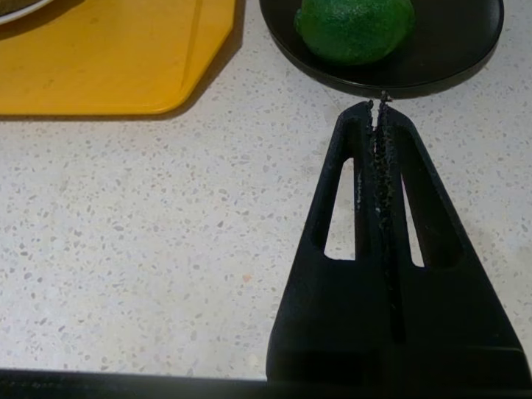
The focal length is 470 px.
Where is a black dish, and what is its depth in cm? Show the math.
Position in the image: (457, 4)
Endpoints: (259, 4), (503, 11)
Size in pixels = √((503 − 259)² + (11 − 4)²) = 244 px
Real size ≈ 19.9 cm
Distance from the camera = focal length × real size ÷ size in pixels = 470 × 19.9 ÷ 244 = 38.3 cm
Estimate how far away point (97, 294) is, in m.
0.272
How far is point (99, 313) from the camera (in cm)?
26.7
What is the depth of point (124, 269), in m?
0.281
